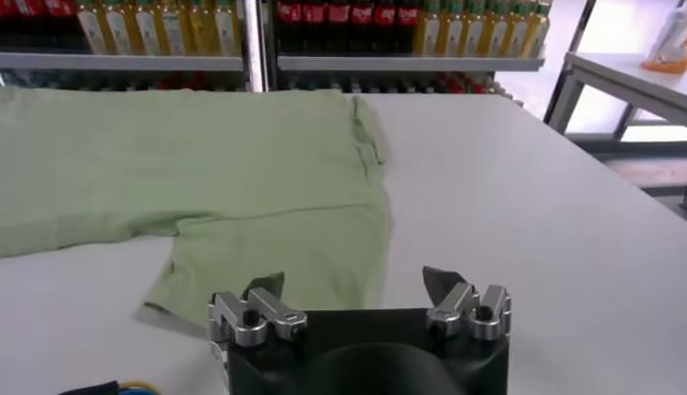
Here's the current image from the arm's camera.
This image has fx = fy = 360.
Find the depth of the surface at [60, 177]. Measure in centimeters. About 38.4 centimeters
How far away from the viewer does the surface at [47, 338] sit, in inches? About 9.2 inches
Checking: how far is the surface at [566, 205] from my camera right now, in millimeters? About 392 millimeters
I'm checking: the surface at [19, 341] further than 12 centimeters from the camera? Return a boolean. True
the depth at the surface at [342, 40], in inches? About 43.1 inches
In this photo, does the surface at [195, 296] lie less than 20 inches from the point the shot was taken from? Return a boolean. True
